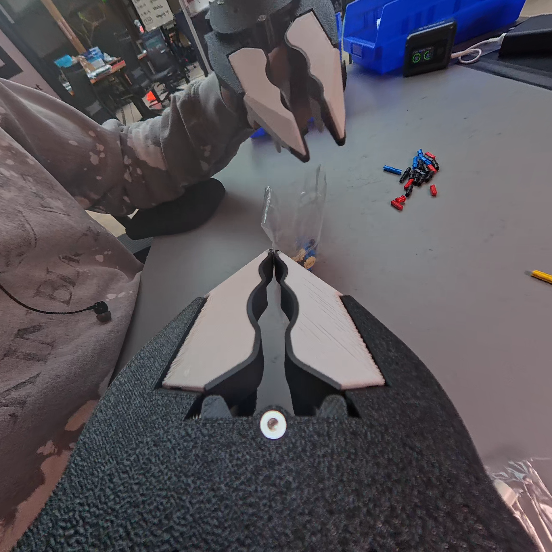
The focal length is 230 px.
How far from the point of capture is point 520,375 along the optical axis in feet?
0.461

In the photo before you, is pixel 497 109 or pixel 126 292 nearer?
pixel 126 292

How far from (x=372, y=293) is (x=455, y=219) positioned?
114 millimetres

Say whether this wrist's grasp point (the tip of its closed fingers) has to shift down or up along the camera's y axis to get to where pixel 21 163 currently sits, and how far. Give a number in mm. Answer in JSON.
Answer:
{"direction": "up", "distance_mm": 100}

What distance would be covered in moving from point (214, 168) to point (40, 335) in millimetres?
283

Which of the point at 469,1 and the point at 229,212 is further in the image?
the point at 469,1

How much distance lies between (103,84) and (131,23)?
5.472 feet

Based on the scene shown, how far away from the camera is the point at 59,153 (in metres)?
0.282

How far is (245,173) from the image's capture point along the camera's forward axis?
412mm

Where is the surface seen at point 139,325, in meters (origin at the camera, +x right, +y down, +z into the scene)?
(-0.155, 0.056, 0.263)

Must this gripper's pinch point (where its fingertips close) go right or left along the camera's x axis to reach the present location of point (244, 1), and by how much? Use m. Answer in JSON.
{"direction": "left", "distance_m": 0.024}

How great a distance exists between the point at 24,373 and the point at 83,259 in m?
0.127

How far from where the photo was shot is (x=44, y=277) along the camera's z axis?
21.5 cm

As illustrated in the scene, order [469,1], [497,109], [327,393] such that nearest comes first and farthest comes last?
[327,393] < [497,109] < [469,1]

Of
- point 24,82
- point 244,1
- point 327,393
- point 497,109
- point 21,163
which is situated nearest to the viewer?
point 327,393

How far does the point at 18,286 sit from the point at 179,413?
238mm

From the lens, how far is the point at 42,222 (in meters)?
0.223

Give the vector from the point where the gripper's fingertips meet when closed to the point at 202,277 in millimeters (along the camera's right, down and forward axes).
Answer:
(-89, 16, 128)

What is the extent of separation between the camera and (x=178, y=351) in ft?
0.239

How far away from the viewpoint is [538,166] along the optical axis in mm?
229

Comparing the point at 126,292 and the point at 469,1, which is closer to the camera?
the point at 126,292

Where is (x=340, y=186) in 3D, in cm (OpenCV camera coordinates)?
(8.5, -11.9, 30.7)

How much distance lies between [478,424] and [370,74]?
0.667 m

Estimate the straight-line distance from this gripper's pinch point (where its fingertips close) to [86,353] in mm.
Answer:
198

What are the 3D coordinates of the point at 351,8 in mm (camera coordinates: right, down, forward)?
(178, -629, 545)

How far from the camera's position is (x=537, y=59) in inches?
13.74

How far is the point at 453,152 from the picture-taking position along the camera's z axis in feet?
0.917
